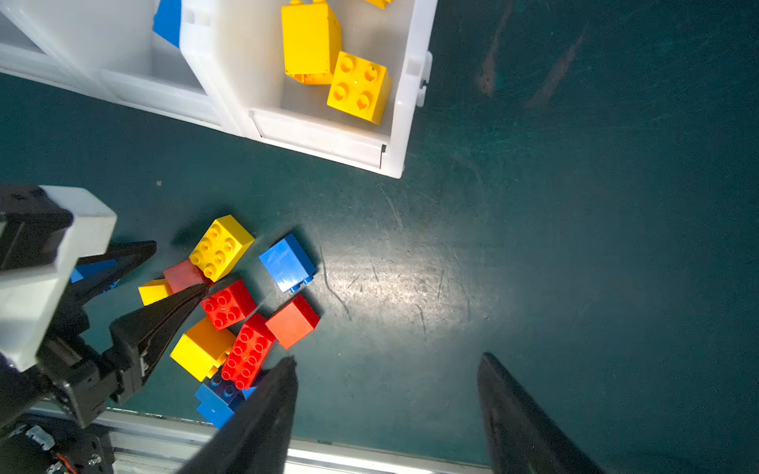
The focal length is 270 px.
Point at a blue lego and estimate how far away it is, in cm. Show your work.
Location: (286, 260)
Endpoints: (274, 244), (301, 283)
Span in pixels = sqrt((301 - 274)**2 + (283 - 244)**2) = 47 px
Physical span ~ 3.9 cm
Distance from the camera = focal length * physical span / span in pixels = 270 * 3.9 / 47 = 22.4 cm
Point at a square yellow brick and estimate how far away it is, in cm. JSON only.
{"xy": [204, 346], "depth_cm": 24.8}
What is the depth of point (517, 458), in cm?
7.7
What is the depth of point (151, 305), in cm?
21.2
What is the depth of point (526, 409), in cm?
6.9
